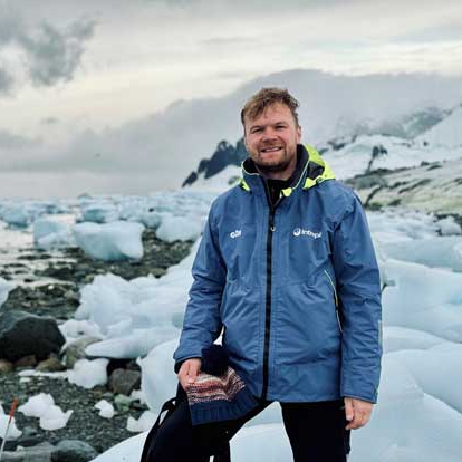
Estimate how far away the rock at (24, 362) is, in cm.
656.1
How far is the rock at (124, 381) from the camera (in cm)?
571.9
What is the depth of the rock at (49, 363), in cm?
644.5
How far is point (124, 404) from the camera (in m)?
5.377
